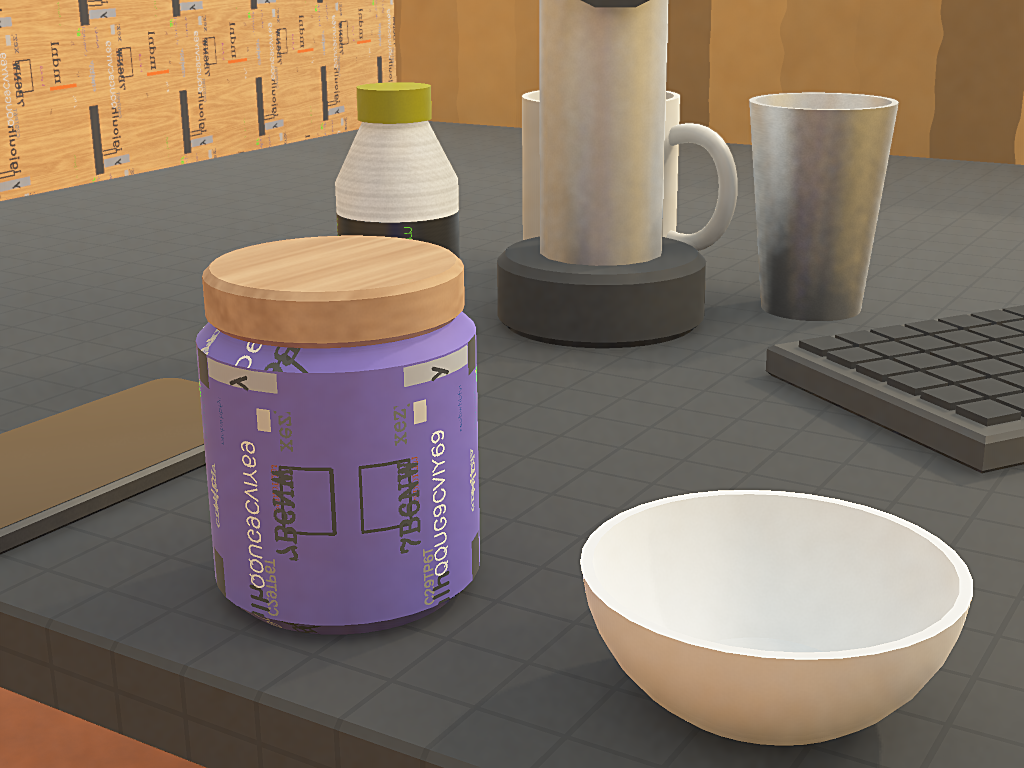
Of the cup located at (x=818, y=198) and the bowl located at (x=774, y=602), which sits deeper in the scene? cup
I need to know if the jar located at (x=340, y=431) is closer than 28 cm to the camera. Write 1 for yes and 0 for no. 0
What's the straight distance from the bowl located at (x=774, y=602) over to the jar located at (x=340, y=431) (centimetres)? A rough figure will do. 13
